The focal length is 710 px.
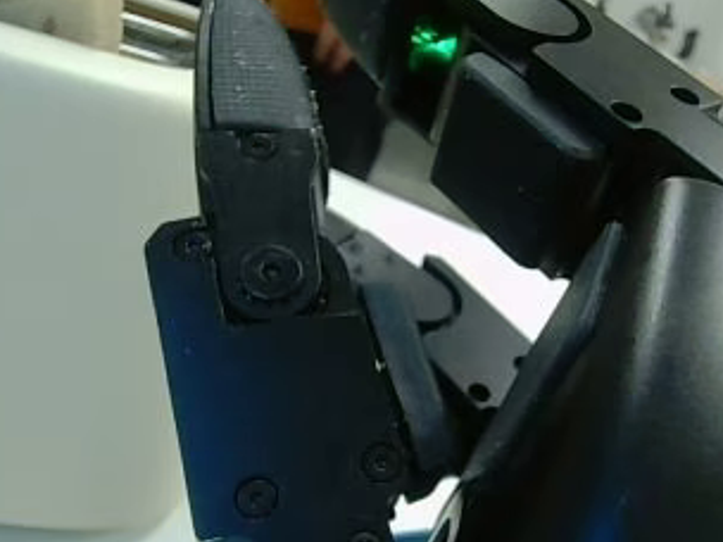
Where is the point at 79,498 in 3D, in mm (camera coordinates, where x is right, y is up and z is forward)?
(-94, -77, 244)

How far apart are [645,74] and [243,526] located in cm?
7.7

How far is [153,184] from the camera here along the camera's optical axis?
19.8cm

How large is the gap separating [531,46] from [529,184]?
20mm

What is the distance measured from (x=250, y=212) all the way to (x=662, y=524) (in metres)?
0.053

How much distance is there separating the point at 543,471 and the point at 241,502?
3.3 centimetres

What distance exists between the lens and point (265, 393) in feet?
0.251

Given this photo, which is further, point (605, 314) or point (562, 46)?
point (562, 46)

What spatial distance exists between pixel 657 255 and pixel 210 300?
47 millimetres

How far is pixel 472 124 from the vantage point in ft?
0.320

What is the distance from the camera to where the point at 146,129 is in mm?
191

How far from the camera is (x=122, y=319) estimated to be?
215 mm

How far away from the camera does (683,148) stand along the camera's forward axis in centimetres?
8.5

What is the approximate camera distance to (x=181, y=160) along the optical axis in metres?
0.197

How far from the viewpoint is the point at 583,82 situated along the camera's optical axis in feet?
0.301

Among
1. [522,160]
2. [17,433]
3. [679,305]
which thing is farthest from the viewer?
[17,433]

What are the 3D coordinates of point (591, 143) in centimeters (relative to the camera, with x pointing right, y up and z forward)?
(2.9, 1.6, 8.9)

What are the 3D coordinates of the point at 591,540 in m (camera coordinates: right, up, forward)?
(0.017, -0.020, 0.051)

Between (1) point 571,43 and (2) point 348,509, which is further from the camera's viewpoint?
(1) point 571,43

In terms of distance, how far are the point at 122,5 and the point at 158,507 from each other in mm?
167

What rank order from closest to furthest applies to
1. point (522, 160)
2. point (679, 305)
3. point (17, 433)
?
point (679, 305) → point (522, 160) → point (17, 433)

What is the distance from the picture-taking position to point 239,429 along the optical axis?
0.249 feet
